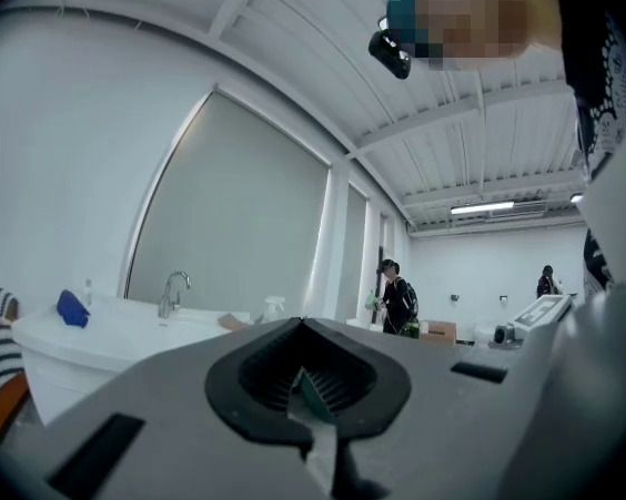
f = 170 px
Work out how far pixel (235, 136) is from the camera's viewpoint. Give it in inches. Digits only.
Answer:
45.6
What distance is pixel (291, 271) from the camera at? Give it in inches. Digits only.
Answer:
62.9
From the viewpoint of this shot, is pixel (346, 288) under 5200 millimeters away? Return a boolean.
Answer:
True
